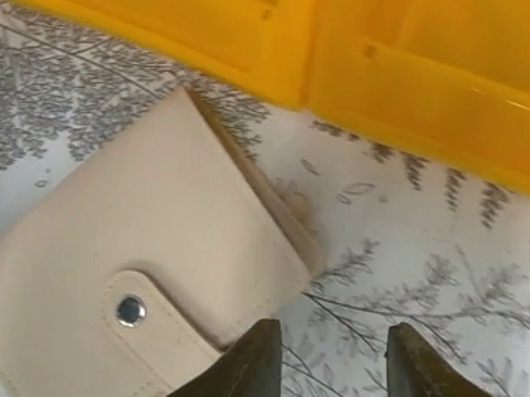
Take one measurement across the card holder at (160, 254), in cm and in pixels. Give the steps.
Actual size ≈ 11.2 cm
Edge pixels: (4, 381), (259, 172)
Apparent size = √((259 - 4)² + (381 - 172)²) = 330 px
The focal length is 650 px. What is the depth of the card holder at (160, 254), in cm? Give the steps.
Distance from the camera = focal length · actual size / apparent size = 650 · 11.2 / 330 = 22.1 cm
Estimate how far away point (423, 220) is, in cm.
20.7
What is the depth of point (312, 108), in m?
0.180
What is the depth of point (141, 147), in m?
0.202
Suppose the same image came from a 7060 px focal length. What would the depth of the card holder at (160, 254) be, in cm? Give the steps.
Distance from the camera = focal length · actual size / apparent size = 7060 · 11.2 / 330 = 239.6 cm
